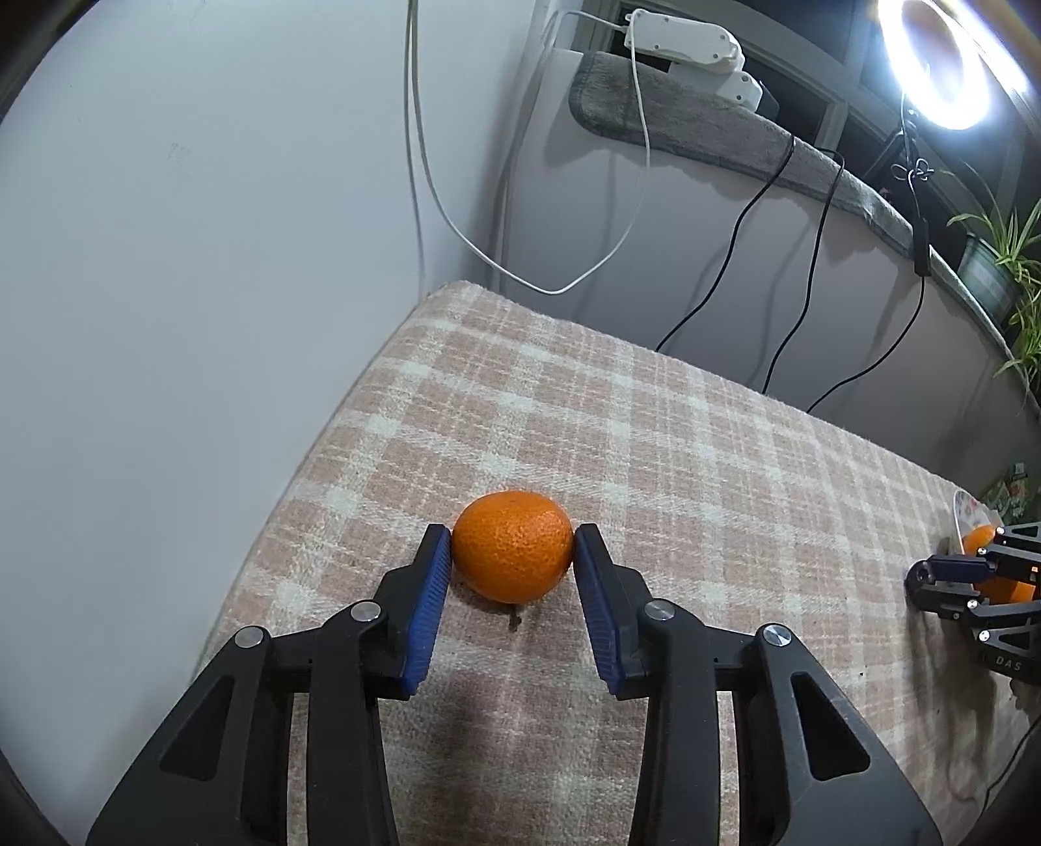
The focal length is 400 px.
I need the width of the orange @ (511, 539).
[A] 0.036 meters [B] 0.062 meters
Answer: [A]
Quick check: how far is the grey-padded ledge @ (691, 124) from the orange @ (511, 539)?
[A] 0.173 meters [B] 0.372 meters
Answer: [B]
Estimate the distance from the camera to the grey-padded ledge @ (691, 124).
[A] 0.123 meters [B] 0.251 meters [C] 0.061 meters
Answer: [B]
